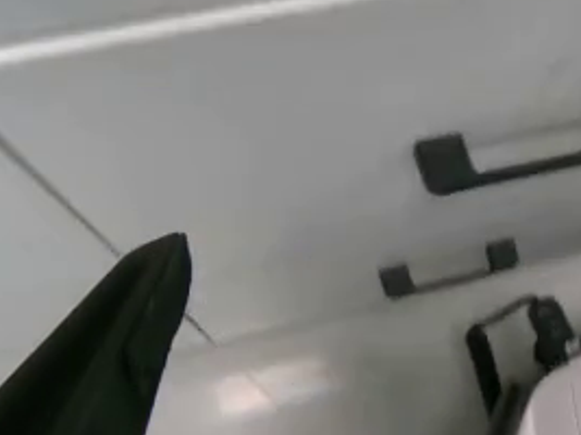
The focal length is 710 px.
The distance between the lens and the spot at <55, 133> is 0.243 metres.
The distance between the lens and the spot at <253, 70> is 0.232 metres.
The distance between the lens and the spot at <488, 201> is 0.400 metres.
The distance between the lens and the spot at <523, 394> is 0.485 metres.
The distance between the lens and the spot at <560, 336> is 0.509 metres.
